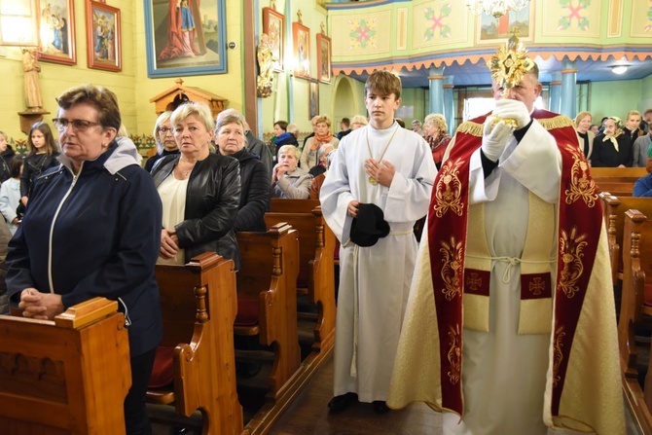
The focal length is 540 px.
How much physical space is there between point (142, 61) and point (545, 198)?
8.25 m

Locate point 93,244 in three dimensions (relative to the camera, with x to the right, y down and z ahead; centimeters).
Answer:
(-80, 9, 187)

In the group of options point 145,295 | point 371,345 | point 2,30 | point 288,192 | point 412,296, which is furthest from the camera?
point 2,30

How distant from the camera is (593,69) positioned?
1491 centimetres

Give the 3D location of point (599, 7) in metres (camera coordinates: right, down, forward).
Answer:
(5.92, -4.54, 11.71)

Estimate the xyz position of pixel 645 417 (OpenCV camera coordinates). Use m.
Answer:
(1.63, 1.02, 2.76)

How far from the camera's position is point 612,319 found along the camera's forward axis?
7.15 feet

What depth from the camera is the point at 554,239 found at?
2211 millimetres

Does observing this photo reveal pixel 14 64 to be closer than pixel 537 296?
No

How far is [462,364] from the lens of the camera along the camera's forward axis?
233cm

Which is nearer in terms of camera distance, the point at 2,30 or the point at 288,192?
the point at 288,192

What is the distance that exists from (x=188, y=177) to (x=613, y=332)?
205 centimetres

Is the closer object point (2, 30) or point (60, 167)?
point (60, 167)

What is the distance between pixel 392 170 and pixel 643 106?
17.6 metres

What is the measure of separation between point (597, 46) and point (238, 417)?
1210 cm

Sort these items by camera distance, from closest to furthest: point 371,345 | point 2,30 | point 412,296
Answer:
point 412,296 < point 371,345 < point 2,30

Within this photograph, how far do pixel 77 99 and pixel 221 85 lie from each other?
23.1 feet

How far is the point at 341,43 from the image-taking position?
13.5 metres

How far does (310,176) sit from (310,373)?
203 cm

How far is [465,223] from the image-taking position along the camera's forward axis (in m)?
2.21

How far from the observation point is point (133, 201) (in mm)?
1923

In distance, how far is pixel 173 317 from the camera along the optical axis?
2.54m

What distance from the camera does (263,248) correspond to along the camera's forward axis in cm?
323
